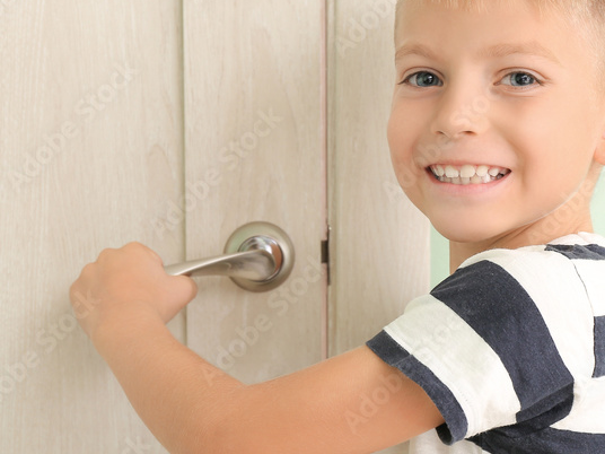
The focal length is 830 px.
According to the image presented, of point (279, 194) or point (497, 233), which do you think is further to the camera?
point (279, 194)

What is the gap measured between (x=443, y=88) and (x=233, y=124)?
0.23 meters

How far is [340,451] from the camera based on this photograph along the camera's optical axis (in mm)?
639

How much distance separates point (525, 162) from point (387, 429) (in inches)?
9.8

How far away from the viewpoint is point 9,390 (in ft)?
2.82

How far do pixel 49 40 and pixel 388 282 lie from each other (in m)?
0.42

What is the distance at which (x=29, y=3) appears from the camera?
818 millimetres

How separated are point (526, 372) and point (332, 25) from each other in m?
0.40

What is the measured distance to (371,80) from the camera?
0.84 m

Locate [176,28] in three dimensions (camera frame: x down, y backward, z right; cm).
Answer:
(-20, -84, -13)

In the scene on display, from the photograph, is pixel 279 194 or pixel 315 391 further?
pixel 279 194

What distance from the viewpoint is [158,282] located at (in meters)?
0.80

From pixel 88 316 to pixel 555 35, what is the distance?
1.63 ft

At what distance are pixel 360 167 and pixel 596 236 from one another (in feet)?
0.79

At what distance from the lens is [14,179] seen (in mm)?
836

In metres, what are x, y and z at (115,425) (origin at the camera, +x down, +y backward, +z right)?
(0.20, -0.88, -0.19)

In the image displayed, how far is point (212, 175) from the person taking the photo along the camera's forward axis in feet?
2.76

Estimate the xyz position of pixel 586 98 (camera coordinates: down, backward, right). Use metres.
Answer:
(-0.11, -0.71, 0.25)

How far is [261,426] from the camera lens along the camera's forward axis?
64cm

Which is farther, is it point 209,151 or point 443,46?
point 209,151

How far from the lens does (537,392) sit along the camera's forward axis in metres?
0.61
